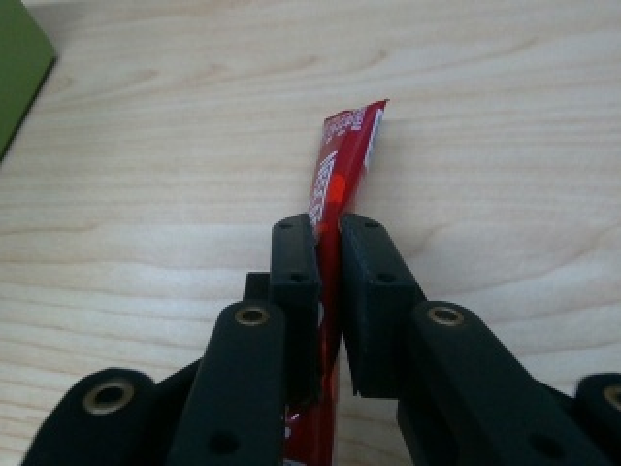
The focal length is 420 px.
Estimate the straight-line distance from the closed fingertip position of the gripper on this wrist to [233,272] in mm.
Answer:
48

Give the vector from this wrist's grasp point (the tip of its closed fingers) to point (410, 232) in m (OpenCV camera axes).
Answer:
(0.034, -0.007, 0.038)

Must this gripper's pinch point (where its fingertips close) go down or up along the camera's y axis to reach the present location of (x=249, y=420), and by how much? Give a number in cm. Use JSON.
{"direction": "down", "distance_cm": 1.6}

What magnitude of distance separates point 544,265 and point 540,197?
2.7 cm

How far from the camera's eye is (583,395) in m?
0.06

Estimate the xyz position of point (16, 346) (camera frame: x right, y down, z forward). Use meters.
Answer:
(-0.106, 0.041, 0.145)

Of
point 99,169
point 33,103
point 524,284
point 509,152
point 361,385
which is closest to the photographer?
point 361,385

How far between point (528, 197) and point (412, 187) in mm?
40

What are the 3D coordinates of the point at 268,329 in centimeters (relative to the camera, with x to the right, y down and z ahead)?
(-0.7, 1.6, 6.8)

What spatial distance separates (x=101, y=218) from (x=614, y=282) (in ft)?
0.60

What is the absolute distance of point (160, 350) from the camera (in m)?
0.14

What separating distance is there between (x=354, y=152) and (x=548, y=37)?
0.438ft

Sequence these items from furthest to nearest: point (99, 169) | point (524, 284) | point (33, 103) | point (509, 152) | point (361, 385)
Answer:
1. point (33, 103)
2. point (99, 169)
3. point (509, 152)
4. point (524, 284)
5. point (361, 385)

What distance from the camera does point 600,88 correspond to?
175mm

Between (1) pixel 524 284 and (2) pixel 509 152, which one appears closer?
(1) pixel 524 284

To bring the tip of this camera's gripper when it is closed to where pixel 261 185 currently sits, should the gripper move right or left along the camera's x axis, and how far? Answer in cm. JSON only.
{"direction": "left", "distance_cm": 2.1}

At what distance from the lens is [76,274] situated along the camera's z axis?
6.20 inches

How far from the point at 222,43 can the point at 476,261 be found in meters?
0.17

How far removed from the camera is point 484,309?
134 mm

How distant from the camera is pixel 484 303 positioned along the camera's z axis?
0.443 feet

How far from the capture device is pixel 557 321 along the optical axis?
13.0cm

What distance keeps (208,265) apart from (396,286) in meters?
0.09

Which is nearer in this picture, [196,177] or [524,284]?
[524,284]

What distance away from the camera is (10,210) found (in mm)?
179

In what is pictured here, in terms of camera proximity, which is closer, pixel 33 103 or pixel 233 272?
pixel 233 272

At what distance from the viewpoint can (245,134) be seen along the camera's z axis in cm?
18.5

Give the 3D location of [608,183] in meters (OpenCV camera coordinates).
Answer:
(0.103, -0.017, 0.152)
